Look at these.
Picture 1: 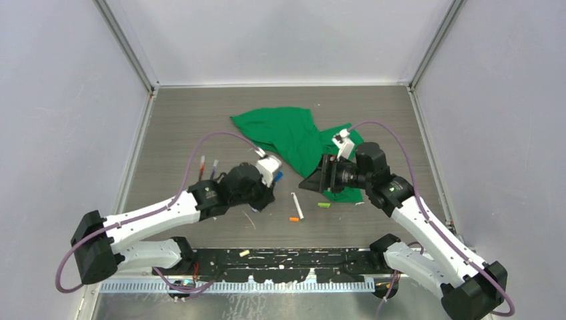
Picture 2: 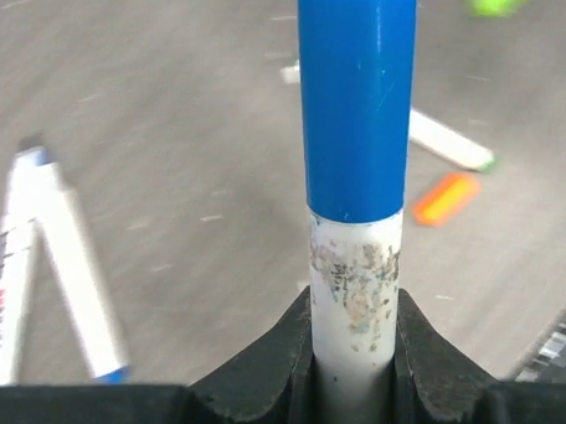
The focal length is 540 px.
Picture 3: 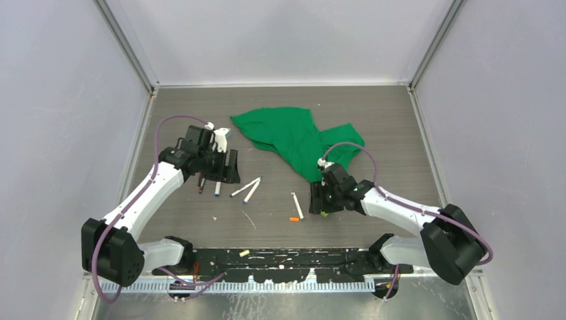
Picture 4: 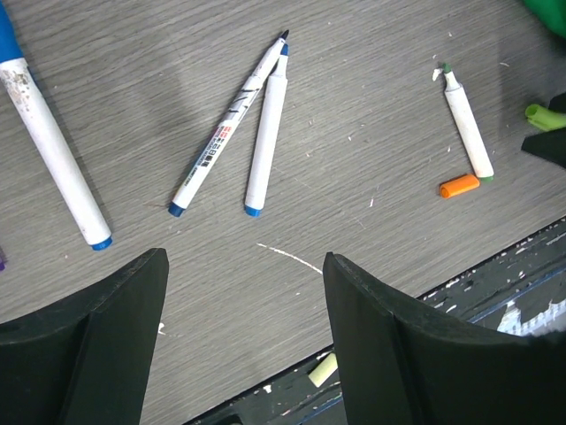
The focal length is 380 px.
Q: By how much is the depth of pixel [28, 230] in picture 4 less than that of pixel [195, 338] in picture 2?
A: 5.0 centimeters.
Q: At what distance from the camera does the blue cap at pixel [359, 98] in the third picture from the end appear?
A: 6.6 centimeters.
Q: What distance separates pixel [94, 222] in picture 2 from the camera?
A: 26.6 centimeters.
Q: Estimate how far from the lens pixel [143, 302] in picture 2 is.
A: 26.6 centimeters.
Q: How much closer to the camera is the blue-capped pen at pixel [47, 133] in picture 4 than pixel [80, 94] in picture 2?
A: 7.5 centimeters.
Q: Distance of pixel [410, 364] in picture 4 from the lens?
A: 7.2 centimeters.
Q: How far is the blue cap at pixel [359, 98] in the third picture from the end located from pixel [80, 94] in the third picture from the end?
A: 22.9 centimeters.
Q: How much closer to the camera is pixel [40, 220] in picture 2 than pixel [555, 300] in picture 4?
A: 19.0 centimeters.
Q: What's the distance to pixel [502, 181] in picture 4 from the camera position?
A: 35.8 centimeters.
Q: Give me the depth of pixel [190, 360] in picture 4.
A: 29.3 centimeters.
